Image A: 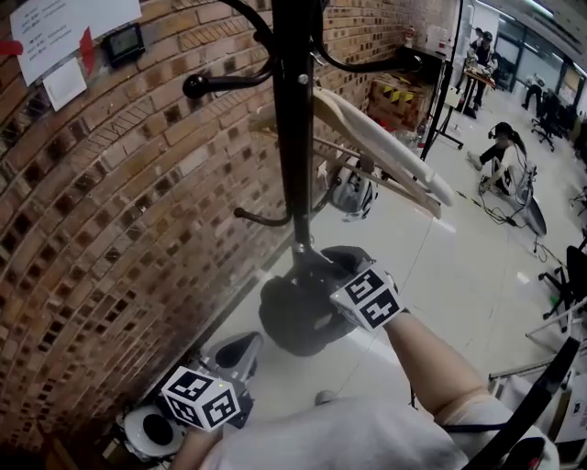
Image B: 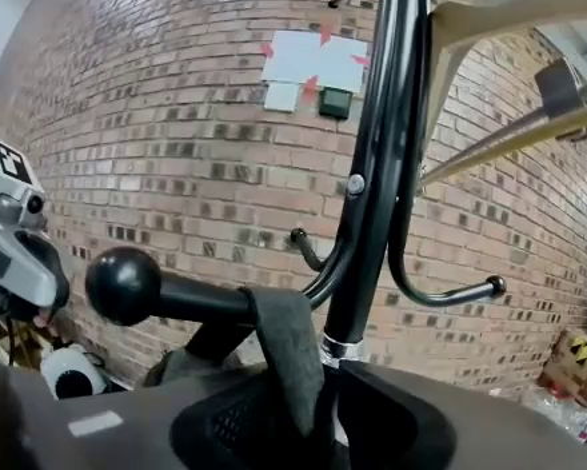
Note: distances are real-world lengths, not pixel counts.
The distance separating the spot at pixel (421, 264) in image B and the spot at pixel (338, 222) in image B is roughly 0.298 m.
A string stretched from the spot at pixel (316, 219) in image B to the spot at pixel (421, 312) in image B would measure 0.469 m.
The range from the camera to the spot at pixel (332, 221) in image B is 0.571 m.
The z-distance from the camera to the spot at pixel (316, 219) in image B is 0.576 m.
